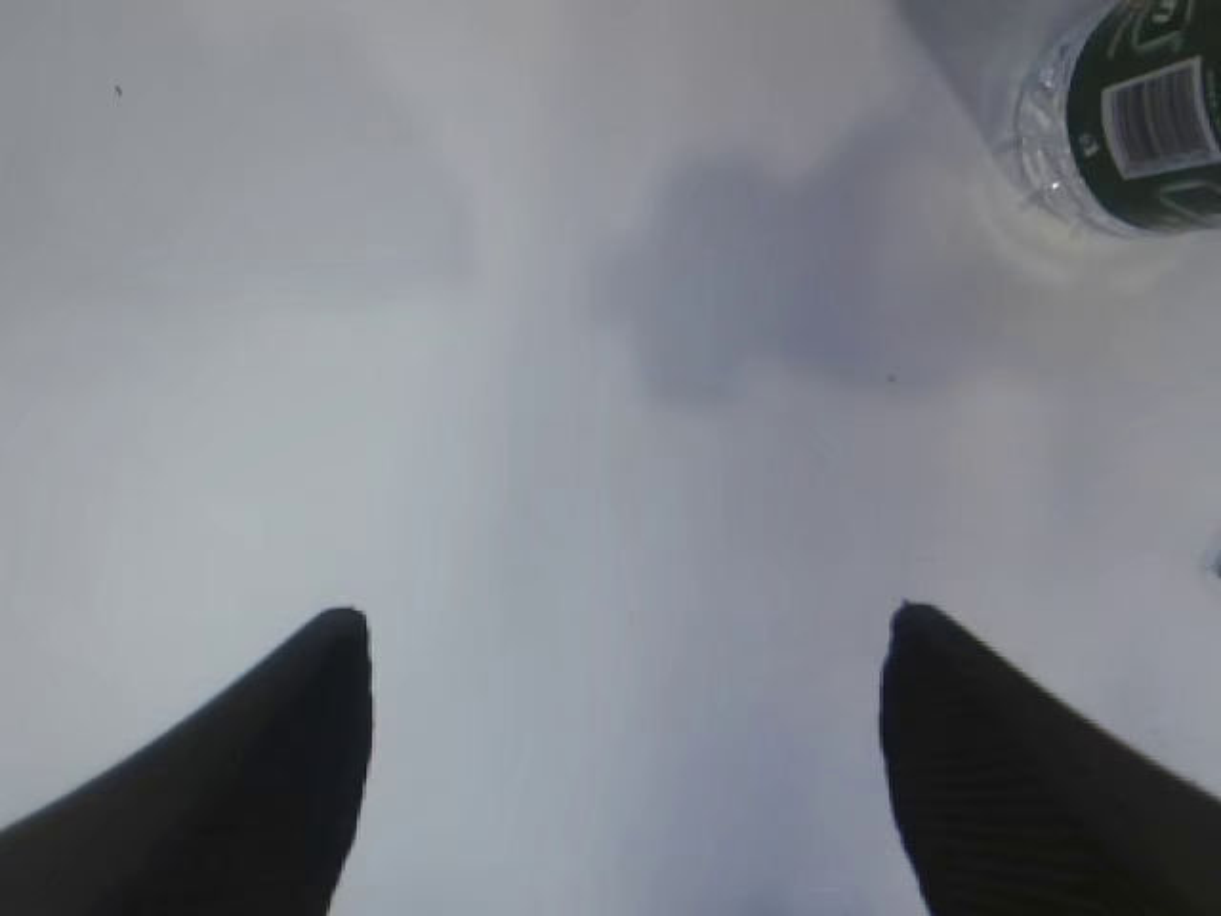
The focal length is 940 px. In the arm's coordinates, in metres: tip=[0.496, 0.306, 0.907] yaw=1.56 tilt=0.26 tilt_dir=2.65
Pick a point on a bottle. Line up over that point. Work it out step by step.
Bottle: at (1117, 123)
Spot straight below the gripper: (560, 479)
Offset right in the image ≈ 0.119 m
Offset up in the image ≈ 0.085 m
Image right, in the arm's axes = (cos(yaw), sin(yaw)) = (cos(1.56), sin(1.56)) = (0.011, 1.000)
Image up, in the arm's axes = (-sin(yaw), cos(yaw)) = (-1.000, 0.011)
Move = offset right · image right + offset up · image up = 0.119 · (0.011, 1.000) + 0.085 · (-1.000, 0.011) = (-0.084, 0.120) m
Target = tip + move = (0.496, 0.306) + (-0.084, 0.120) = (0.412, 0.426) m
Length of the move = √((-0.084)² + 0.120²) = 0.146 m
Lined up before the move (within 0.02 m)? 0.146 ≥ 0.02, so no
